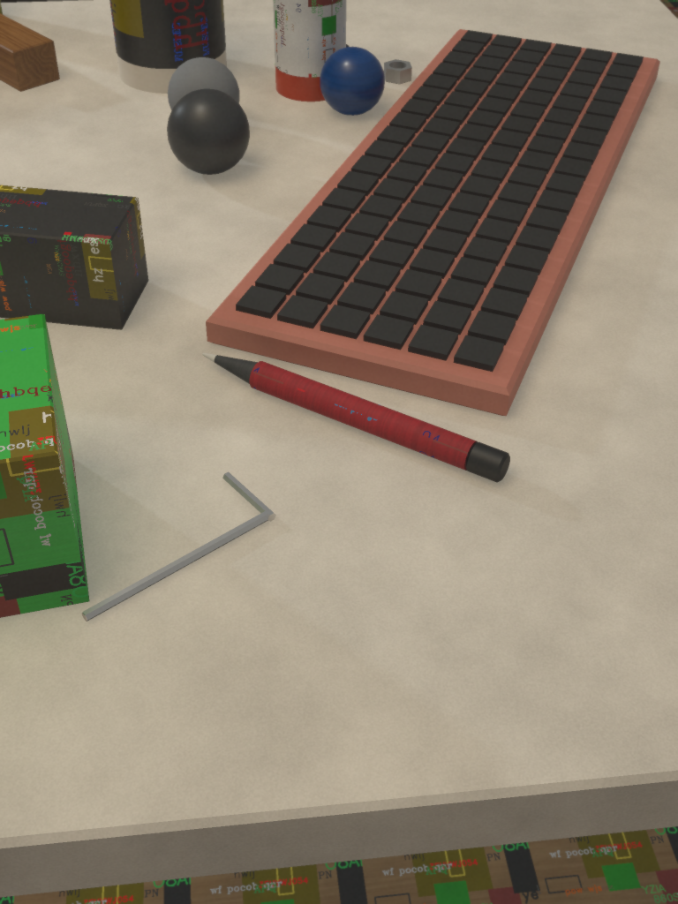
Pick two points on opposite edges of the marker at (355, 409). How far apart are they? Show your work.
Physical span ≈ 1.1 cm
Edge pixels: (350, 424), (360, 397)
Span in pixels = √((360 − 350)² + (424 − 397)²) = 29 px
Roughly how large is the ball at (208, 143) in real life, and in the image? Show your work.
Physical span ≈ 4.2 cm
Edge pixels: (208, 89), (208, 174)
Span in pixels = 174 − 89 = 85 px
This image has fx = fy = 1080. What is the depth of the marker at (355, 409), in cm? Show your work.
Distance = focal length × physical span / span in pixels = 1080 × 1.1 / 29 = 41.0 cm
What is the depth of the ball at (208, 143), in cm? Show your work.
Distance = focal length × physical span / span in pixels = 1080 × 4.2 / 85 = 53.4 cm
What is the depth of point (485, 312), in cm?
44.7
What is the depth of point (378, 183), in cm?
53.8
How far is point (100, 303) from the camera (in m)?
0.456
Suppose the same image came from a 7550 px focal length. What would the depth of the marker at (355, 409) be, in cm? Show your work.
Distance = focal length × physical span / span in pixels = 7550 × 1.1 / 29 = 286.4 cm
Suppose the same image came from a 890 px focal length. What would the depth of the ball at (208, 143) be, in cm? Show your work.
Distance = focal length × physical span / span in pixels = 890 × 4.2 / 85 = 44.0 cm
